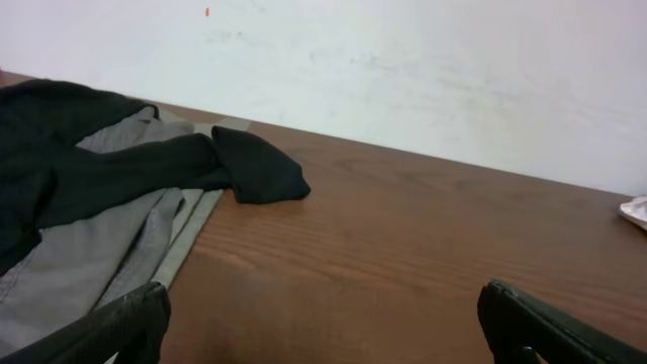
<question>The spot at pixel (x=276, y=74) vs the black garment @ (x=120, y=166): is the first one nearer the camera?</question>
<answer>no</answer>
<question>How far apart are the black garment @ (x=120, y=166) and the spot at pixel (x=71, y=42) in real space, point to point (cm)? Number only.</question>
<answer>38.3</answer>
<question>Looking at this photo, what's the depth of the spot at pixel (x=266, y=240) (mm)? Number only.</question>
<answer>352</answer>
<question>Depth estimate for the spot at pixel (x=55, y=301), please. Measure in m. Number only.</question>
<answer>0.224</answer>
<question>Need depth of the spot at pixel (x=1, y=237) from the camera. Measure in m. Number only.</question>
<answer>0.247</answer>
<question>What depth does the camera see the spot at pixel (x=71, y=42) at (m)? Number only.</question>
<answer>0.545</answer>
